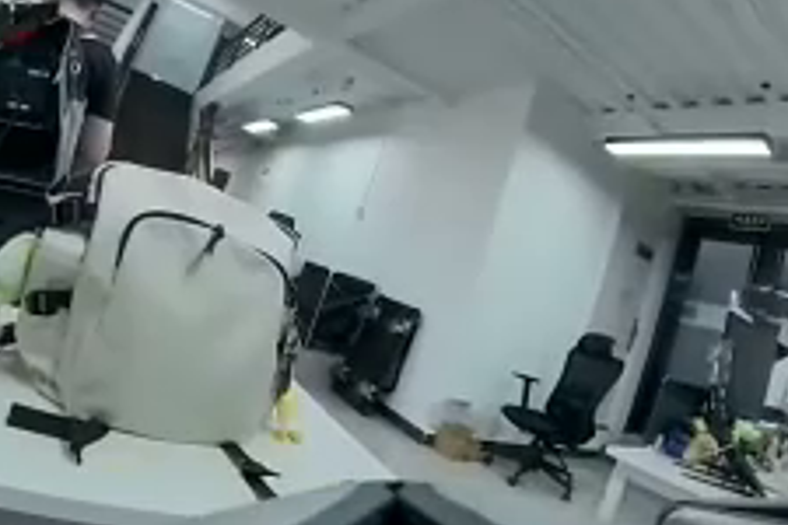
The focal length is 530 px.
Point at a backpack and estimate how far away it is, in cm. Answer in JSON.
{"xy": [19, 103], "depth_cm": 113.1}
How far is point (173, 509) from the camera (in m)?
0.455
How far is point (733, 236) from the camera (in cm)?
470.7
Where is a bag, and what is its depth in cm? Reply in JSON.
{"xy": [152, 327], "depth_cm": 58.3}
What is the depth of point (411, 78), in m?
4.385
